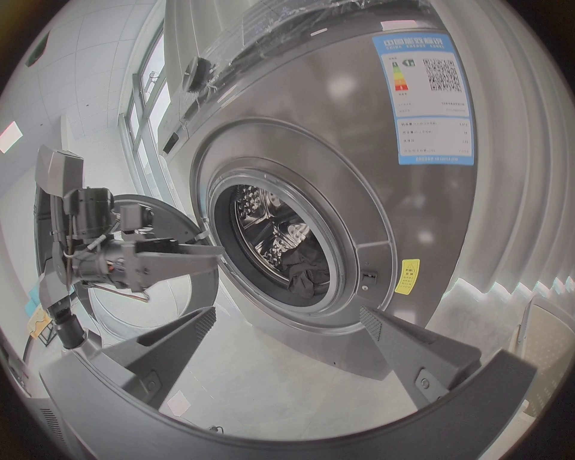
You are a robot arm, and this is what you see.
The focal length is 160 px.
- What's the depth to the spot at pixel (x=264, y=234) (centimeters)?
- ~60.1 cm
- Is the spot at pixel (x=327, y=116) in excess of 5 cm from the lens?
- Yes
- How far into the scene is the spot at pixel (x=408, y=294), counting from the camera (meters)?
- ~0.151 m
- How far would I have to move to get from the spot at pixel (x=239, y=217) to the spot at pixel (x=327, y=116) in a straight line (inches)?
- ~14.2 in
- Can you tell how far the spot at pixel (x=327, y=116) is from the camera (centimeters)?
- ~11.7 cm
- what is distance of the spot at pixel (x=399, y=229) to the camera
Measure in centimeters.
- ~13.0 cm
